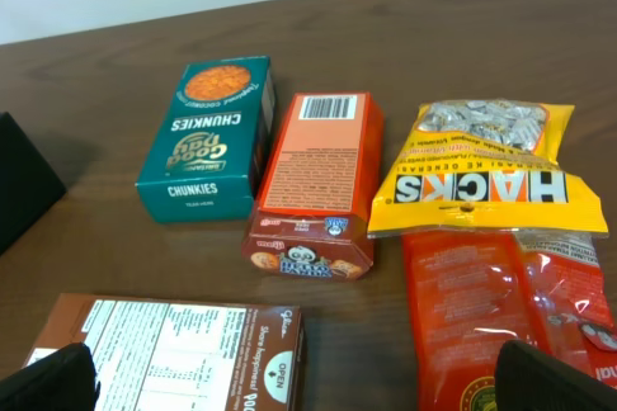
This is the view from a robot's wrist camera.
Where's the brown box near [307, 240] relative to the claw, left or right?
A. right
B. left
A
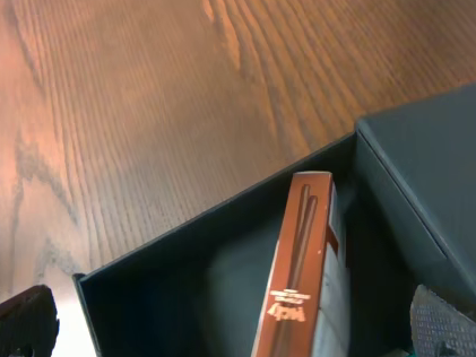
Where's the brown box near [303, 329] relative to the claw, left or right?
A. right
B. left
A
